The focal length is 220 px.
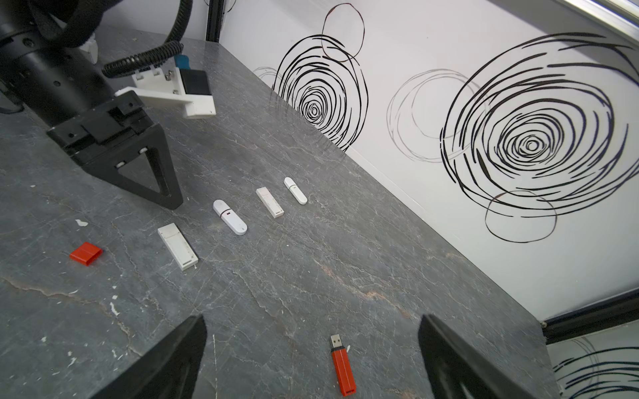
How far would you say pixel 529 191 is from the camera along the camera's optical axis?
0.474 meters

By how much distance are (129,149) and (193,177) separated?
5.47 inches

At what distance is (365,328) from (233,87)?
57.2 centimetres

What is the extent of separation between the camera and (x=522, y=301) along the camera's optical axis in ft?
1.735

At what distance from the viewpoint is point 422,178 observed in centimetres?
57.1

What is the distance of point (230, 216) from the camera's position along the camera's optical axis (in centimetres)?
30.9

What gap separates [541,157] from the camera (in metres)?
0.446

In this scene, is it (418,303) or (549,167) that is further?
(549,167)

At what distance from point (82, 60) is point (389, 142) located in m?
0.564

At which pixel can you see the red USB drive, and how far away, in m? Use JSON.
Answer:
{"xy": [342, 370], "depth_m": 0.242}

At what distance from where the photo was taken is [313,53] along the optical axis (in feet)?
2.028

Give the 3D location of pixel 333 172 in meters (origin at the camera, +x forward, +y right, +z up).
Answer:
(0.516, 0.047, 0.056)

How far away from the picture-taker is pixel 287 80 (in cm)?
68.0

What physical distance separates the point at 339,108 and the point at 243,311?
0.541 metres

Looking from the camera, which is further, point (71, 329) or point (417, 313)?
point (417, 313)

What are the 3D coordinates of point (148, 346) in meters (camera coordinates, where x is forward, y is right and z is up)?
(0.195, -0.144, -0.121)

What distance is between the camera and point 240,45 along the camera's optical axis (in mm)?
728
